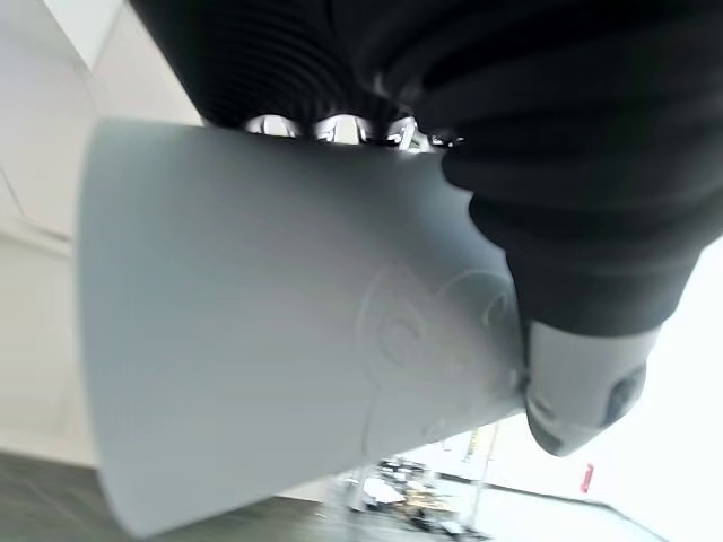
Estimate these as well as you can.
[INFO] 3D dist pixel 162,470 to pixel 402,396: 5 cm
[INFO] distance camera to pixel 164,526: 8 cm
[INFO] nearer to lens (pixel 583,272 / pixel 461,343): pixel 583,272
